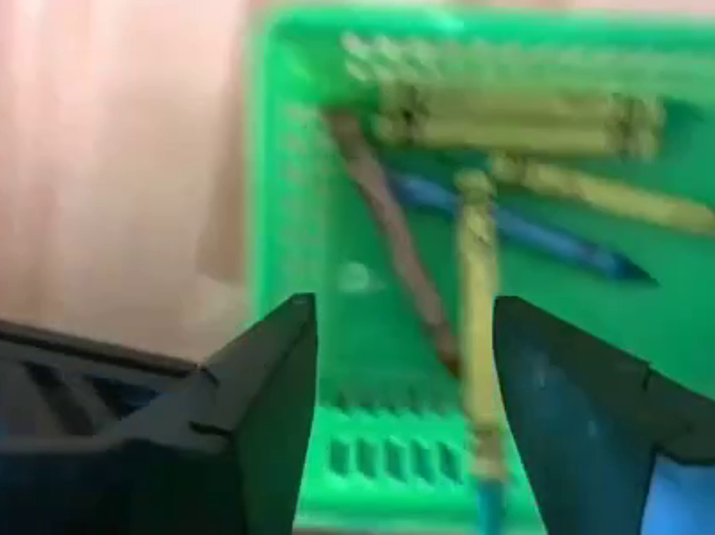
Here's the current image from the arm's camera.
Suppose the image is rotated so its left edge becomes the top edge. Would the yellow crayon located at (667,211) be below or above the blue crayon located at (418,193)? below
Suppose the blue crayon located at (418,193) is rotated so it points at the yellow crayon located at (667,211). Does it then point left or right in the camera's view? right
